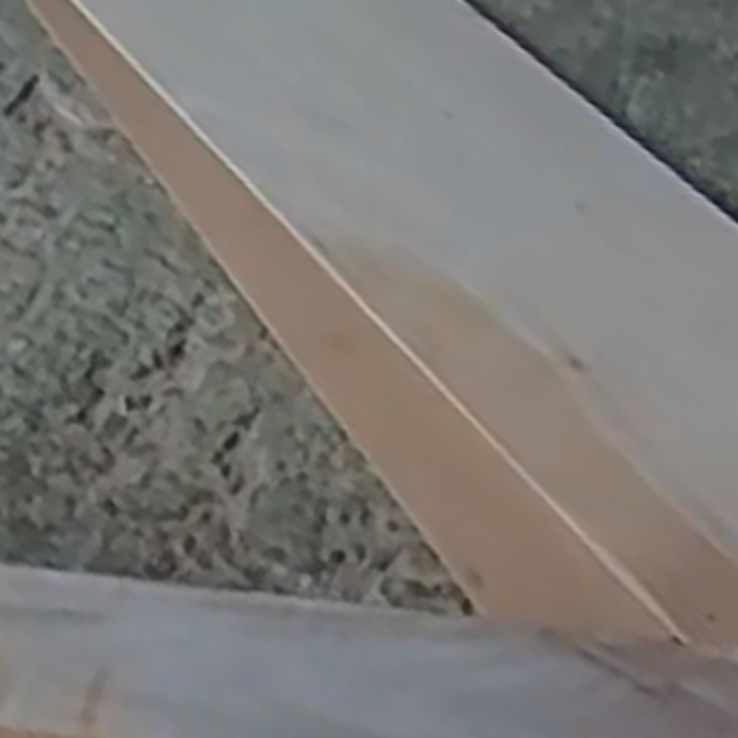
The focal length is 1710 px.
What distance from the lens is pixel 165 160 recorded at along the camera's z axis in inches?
41.84

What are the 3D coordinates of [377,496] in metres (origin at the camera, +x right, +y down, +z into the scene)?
(0.005, 0.065, 0.873)

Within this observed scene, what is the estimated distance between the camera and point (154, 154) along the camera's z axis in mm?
1068

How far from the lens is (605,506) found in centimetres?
82.9

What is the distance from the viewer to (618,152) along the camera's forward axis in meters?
0.999

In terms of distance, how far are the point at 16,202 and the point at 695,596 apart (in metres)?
0.488

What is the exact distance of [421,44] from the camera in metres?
1.109

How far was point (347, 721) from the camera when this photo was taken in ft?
2.189

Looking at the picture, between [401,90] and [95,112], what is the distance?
7.73 inches

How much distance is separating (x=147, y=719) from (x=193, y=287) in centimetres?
37.5

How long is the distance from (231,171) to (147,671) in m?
0.435

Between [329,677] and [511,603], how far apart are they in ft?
0.578

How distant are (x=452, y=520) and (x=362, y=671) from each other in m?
0.180

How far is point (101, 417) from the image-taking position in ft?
3.034

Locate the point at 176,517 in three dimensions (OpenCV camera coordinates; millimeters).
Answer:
(-99, 77, 877)

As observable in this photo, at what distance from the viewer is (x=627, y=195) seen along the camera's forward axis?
969 millimetres

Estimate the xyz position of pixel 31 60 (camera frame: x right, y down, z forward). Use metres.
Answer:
(-0.220, -0.201, 1.136)

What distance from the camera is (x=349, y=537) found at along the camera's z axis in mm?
862
